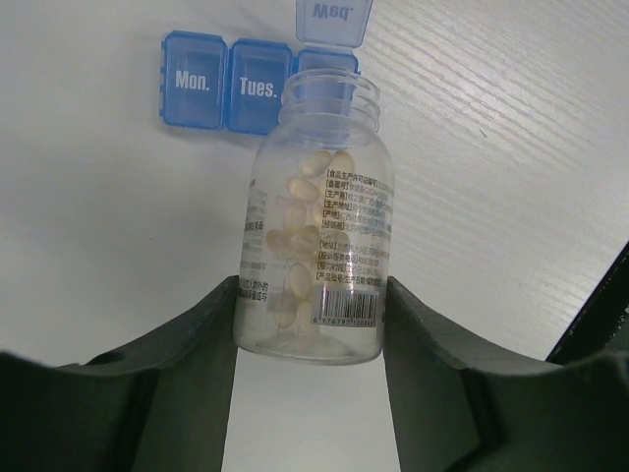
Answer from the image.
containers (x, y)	(231,84)
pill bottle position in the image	(314,226)
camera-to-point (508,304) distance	21.3 centimetres
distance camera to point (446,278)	20.9 centimetres
